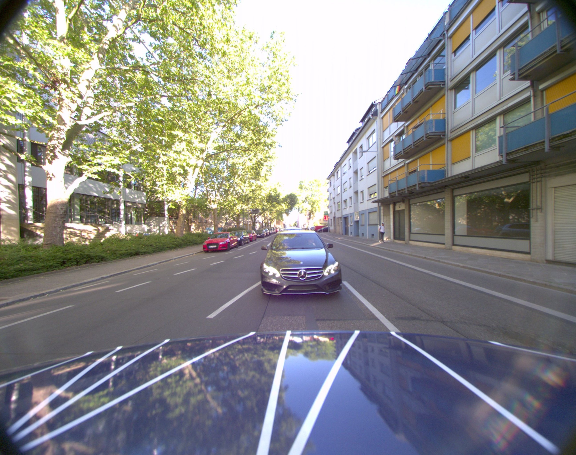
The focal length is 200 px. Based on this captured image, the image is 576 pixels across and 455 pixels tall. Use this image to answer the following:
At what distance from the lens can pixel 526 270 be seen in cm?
682

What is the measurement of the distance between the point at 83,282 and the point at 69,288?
65 centimetres

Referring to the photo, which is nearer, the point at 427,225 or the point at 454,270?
the point at 454,270

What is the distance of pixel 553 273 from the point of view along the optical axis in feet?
20.5

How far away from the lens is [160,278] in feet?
24.2

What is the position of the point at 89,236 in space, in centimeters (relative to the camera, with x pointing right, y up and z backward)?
(-1529, -49, -1550)

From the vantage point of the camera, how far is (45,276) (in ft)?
23.5

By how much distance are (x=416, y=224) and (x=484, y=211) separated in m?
5.08

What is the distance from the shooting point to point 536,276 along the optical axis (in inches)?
240

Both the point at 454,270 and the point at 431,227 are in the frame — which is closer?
the point at 454,270

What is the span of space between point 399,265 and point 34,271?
44.2 feet

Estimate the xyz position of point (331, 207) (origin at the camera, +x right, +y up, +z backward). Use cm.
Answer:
(937, 490, -4521)

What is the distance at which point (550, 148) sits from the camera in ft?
18.6

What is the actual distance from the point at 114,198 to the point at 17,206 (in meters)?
13.1

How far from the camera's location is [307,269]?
4265 millimetres

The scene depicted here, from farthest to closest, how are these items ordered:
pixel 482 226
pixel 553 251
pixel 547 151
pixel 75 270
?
pixel 482 226, pixel 75 270, pixel 553 251, pixel 547 151

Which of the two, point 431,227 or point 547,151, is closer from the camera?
point 547,151

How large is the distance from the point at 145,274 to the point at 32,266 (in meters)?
3.30

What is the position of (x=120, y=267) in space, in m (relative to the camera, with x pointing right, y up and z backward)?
(-7.70, -1.73, -9.22)

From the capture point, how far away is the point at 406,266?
27.6 ft

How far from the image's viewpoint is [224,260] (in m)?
11.1

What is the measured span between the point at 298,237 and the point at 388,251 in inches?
378

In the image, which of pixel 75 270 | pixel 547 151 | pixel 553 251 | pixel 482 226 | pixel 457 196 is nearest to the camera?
pixel 547 151
